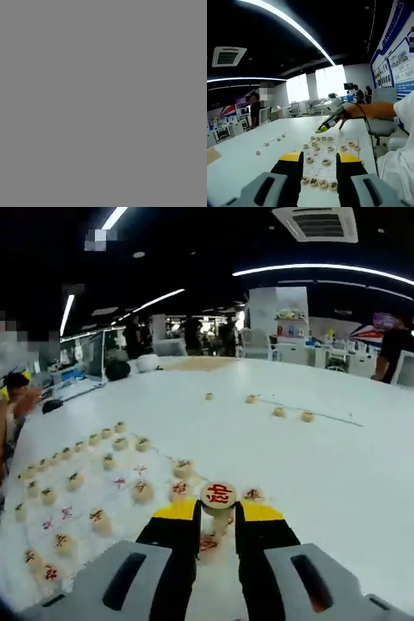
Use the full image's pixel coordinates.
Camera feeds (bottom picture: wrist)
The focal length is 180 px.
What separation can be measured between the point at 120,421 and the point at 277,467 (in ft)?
1.08

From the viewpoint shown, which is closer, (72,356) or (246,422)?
(246,422)

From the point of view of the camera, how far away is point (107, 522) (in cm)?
14.1

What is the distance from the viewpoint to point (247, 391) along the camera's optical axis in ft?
1.62

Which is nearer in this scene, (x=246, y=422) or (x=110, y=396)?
(x=246, y=422)

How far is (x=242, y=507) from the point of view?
0.10 metres

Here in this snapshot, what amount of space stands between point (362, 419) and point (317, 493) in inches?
10.26

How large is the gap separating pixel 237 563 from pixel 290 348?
3222 millimetres

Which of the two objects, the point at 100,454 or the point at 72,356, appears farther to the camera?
the point at 72,356

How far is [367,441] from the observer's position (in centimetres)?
22.4

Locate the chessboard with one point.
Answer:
[67,513]

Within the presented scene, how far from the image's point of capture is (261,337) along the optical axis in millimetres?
2487

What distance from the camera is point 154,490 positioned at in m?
0.20

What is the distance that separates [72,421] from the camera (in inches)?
15.74

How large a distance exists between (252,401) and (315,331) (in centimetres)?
497.1

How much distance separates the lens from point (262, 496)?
16.2 cm

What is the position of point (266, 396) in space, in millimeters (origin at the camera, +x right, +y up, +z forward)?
(150, 46, 448)

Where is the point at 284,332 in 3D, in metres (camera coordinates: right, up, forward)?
(1.609, 1.737, 3.342)
